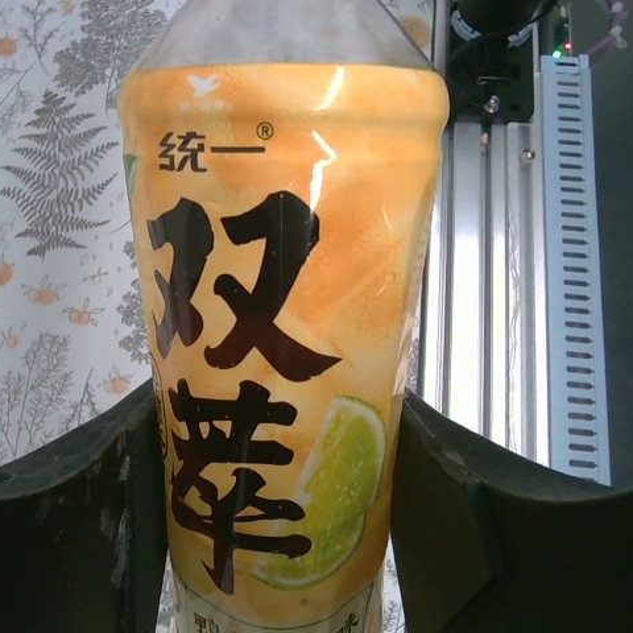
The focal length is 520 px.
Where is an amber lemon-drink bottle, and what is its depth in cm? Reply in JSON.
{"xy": [282, 121], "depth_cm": 7.1}
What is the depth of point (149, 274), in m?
0.092
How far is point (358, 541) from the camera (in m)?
0.102
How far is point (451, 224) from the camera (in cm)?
40.4
